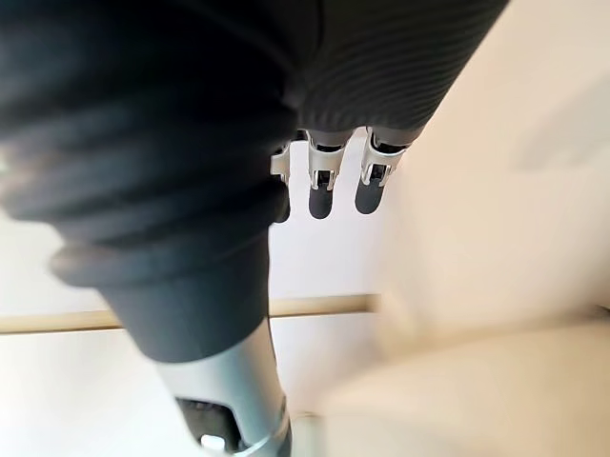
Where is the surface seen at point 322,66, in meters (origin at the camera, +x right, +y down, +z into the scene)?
(0.005, -0.039, 0.065)

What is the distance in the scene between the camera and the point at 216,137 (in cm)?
4.8

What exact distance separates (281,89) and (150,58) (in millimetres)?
24

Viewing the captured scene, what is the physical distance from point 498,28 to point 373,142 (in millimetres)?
121

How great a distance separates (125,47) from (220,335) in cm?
5.6

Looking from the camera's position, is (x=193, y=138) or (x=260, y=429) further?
(x=260, y=429)

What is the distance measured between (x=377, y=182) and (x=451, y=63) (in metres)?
0.098

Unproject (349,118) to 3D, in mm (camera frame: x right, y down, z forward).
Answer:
(15, -36, 85)

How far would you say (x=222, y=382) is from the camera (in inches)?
2.84

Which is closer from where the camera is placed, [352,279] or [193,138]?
[193,138]

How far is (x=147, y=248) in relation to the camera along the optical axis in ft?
0.175

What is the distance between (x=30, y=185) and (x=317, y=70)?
6.0 cm

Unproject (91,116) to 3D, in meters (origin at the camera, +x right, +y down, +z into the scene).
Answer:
(-0.029, -0.018, 0.041)

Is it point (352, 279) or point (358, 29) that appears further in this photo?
point (352, 279)

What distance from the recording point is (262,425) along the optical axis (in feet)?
0.275

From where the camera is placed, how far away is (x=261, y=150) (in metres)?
0.057

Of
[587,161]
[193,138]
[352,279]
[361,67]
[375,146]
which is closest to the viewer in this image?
[193,138]

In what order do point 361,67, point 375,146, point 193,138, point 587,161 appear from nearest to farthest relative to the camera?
point 193,138
point 361,67
point 375,146
point 587,161

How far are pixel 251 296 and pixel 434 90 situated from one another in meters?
0.073

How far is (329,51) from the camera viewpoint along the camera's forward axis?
2.41 inches

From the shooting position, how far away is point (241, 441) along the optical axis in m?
0.082

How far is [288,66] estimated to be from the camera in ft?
0.181

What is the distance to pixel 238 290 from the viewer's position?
6.5 cm
